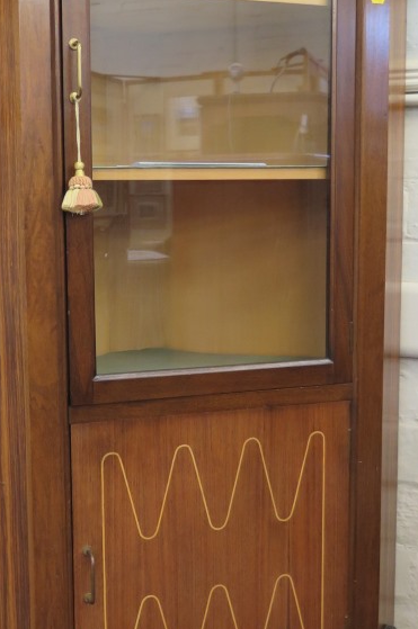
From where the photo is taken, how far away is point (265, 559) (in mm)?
1379

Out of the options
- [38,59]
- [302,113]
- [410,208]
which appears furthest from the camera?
[410,208]

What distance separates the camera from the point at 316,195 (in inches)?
53.7

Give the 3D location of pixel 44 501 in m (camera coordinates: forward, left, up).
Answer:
(1.25, 0.22, -0.25)

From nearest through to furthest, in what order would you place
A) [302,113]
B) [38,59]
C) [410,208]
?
[38,59], [302,113], [410,208]

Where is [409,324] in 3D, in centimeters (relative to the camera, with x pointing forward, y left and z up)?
(164, -36, -2)

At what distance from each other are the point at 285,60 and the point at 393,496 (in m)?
0.73

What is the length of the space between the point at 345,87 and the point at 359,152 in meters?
0.09

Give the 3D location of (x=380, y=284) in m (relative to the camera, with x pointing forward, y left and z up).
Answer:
(1.36, -0.25, 0.05)

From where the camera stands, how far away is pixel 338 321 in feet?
4.45

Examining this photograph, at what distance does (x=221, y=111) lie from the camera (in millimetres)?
1375

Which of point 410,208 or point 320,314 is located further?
point 410,208

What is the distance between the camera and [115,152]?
129cm

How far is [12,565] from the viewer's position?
1.28m

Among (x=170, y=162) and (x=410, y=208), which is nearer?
(x=170, y=162)

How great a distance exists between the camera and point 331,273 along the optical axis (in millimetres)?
1350

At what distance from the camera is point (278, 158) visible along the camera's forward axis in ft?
4.51

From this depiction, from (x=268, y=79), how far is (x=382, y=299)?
1.22 feet

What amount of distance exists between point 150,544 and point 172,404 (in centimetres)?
20

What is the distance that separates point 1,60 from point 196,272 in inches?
17.2

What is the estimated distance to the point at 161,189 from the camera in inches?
52.7

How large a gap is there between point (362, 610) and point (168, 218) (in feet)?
2.20
